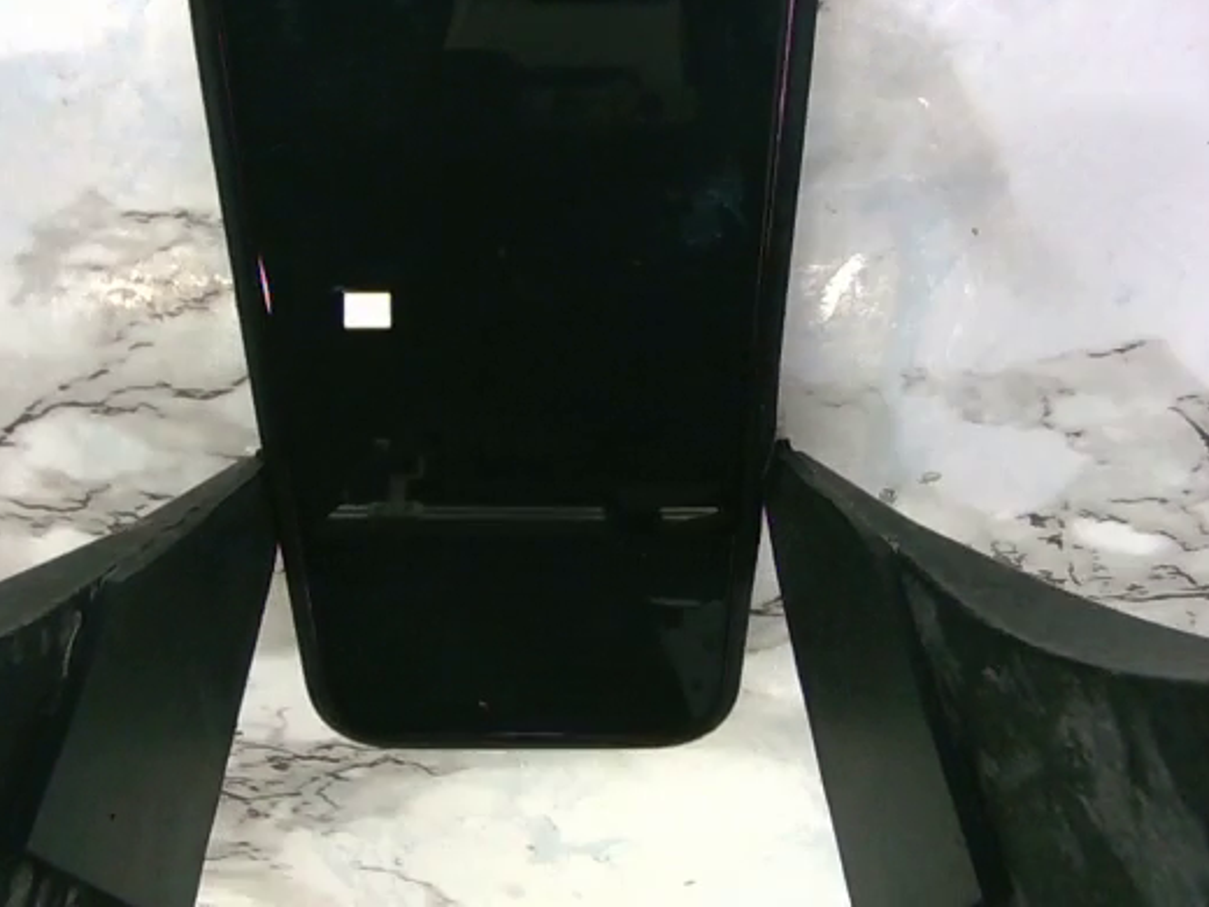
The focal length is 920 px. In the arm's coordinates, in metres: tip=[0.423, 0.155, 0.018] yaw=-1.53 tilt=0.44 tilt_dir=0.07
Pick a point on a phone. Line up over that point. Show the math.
Phone: at (503, 24)
Going straight down, the gripper lands at: (522, 474)
Offset right in the picture ~ 0.000 m
Offset up in the picture ~ 0.070 m
Picture right, in the arm's axes = (cos(yaw), sin(yaw)) = (cos(-1.53), sin(-1.53)) = (0.041, -0.999)
Picture up, in the arm's axes = (-sin(yaw), cos(yaw)) = (0.999, 0.041)
Move = offset right * picture right + offset up * picture up = 0.000 * (0.041, -0.999) + 0.070 * (0.999, 0.041) = (0.070, 0.003) m
Goal = tip + move = (0.423, 0.155) + (0.070, 0.003) = (0.493, 0.158) m
Length of the move = sqrt(0.070**2 + 0.003**2) = 0.070 m
Already lined up (within 0.02 m)? 0.070 >= 0.02, so no
